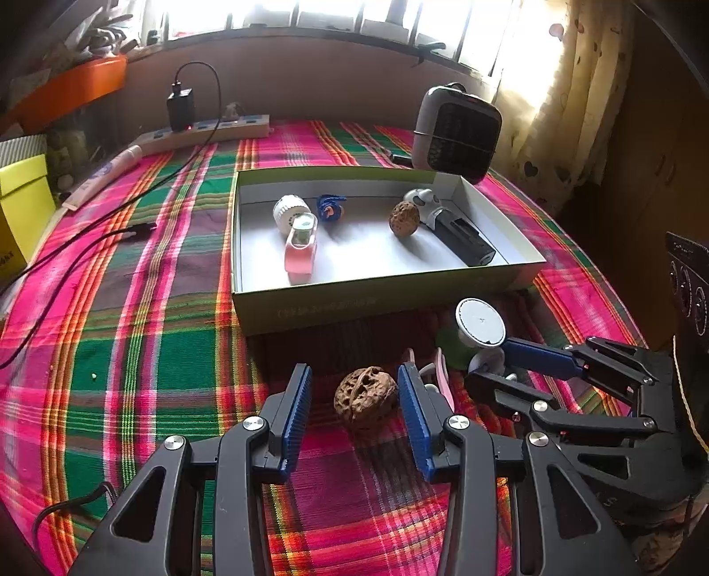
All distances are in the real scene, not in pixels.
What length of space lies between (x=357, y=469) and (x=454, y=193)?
0.297 m

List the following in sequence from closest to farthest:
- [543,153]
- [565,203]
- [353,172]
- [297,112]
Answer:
[353,172] < [297,112] < [543,153] < [565,203]

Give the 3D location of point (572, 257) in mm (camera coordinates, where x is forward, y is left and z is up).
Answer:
(297, -312, 62)

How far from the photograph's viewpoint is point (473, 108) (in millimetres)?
259

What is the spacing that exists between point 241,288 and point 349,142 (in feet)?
1.156

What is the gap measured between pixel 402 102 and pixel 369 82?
0.100 metres

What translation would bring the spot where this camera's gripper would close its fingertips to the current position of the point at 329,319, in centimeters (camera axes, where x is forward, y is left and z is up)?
(2.4, 1.4, 2.4)

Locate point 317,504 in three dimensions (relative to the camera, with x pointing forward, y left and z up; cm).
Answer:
(9.7, 1.6, -9.1)

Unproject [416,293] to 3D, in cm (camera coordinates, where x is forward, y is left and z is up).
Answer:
(16.2, -3.7, 0.4)

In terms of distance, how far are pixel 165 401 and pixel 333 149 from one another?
0.377 metres

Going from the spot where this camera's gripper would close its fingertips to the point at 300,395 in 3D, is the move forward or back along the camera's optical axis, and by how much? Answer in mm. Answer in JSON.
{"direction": "back", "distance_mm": 34}

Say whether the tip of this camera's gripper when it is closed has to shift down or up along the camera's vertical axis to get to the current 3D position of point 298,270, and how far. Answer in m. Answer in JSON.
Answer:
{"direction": "up", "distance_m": 0.054}

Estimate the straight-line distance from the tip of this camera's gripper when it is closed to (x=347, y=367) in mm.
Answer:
15

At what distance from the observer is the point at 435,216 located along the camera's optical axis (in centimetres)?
23.3

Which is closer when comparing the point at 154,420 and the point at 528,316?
the point at 154,420

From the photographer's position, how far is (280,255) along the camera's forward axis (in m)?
0.189

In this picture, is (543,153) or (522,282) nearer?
(522,282)

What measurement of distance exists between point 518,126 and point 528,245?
0.669m

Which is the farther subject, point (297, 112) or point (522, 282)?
point (297, 112)

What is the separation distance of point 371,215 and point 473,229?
0.093 meters

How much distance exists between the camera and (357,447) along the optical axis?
118 millimetres

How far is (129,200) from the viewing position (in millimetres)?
212

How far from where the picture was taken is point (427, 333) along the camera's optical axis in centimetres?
16.8

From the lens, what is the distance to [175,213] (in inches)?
8.22

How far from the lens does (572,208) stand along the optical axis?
0.757m

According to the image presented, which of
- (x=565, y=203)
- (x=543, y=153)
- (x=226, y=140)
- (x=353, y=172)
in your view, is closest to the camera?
(x=353, y=172)

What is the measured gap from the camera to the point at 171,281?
160 mm
